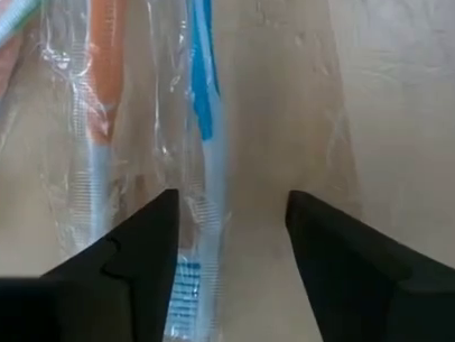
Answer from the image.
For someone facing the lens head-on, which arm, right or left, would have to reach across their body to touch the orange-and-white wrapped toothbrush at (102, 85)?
Left

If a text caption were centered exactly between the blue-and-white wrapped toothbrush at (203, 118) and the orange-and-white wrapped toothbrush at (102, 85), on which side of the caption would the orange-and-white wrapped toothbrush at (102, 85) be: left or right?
Left

